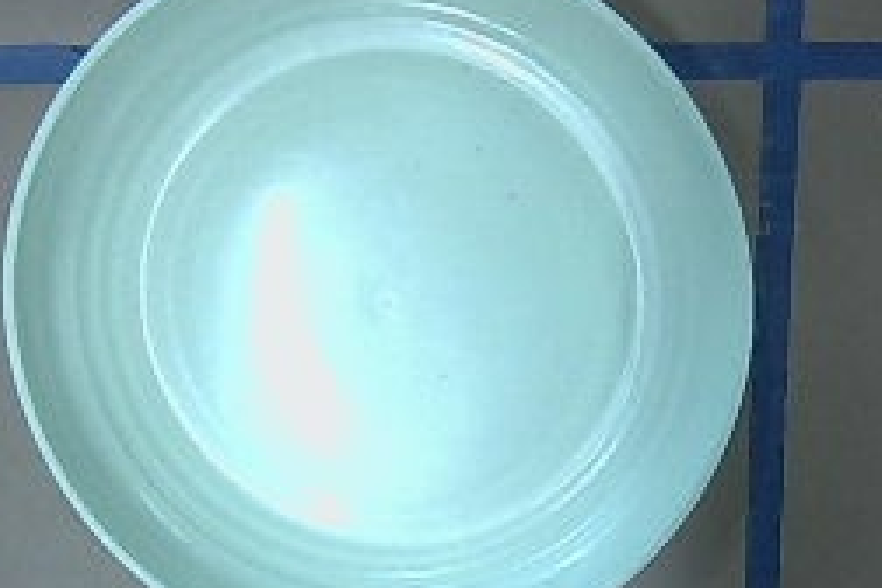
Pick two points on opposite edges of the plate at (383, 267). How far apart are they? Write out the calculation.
Physical size: about 19.7 cm
Edges: (5, 295), (750, 295)
Apparent size = 750 - 5 = 745 px
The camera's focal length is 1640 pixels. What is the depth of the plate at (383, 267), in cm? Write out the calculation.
Depth = focal length * physical size / apparent size = 1640 * 19.7 / 745 = 43.4 cm
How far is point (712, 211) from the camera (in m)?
0.427
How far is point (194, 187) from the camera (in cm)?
44.2
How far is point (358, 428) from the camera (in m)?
0.458
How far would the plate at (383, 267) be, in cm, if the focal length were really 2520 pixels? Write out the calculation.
Depth = focal length * physical size / apparent size = 2520 * 19.7 / 745 = 66.6 cm
